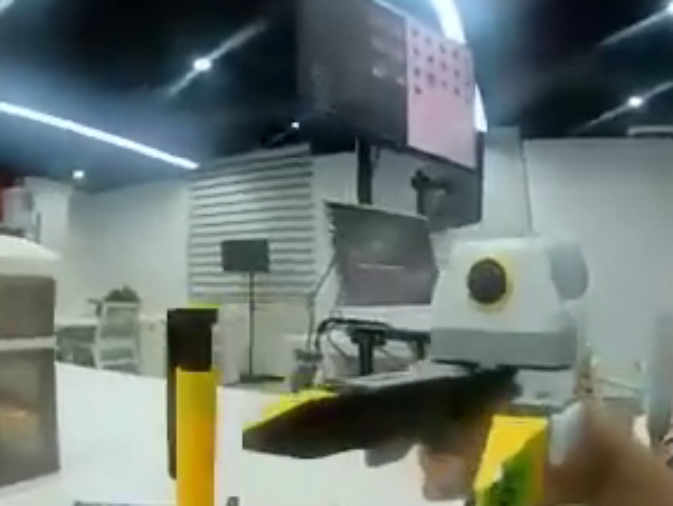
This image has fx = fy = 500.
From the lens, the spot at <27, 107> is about 3.6 m away.
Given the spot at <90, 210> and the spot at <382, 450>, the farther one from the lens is the spot at <90, 210>.
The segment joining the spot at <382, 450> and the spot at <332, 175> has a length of 5.3 m.
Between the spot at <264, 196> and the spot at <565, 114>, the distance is 3.4 m.
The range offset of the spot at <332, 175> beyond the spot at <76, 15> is 2.8 m.
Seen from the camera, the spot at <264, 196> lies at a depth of 5.5 m.
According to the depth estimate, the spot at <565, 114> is 4.6 m from the camera.
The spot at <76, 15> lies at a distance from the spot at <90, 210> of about 3.6 m.
